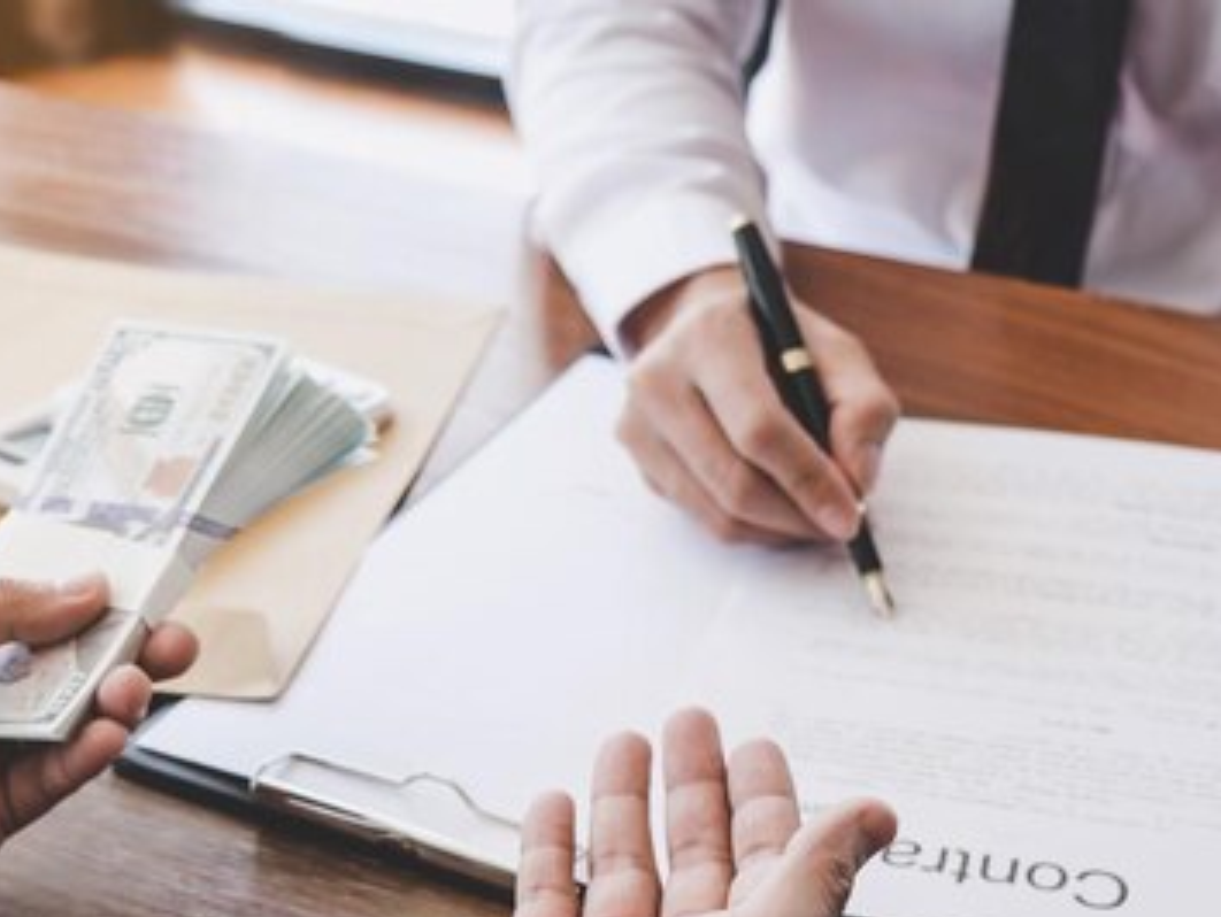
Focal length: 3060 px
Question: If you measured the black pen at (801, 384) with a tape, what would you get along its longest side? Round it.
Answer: 0.13 m.

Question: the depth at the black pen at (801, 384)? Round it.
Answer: 0.96 m.

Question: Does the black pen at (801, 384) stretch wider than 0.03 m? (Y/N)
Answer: N.

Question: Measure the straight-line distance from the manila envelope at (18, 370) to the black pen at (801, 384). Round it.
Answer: 0.26 m.

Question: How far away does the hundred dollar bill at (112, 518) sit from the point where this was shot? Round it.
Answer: 0.91 m.

